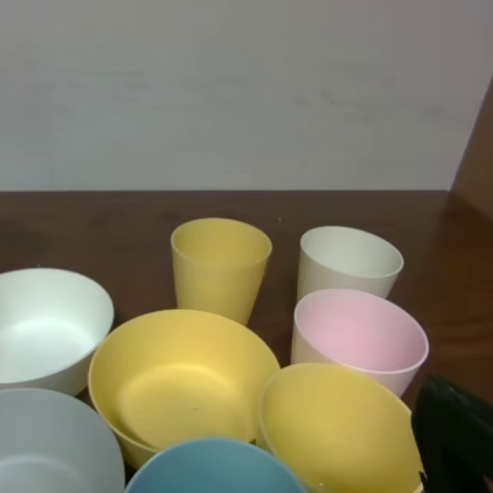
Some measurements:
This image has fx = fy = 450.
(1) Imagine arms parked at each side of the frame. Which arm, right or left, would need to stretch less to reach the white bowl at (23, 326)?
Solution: Left
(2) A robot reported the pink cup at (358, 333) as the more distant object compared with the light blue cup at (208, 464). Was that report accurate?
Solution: Yes
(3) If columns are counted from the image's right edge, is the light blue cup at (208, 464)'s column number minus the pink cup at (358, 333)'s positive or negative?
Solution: Positive
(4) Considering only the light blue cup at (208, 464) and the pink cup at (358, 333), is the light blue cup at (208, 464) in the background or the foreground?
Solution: The foreground
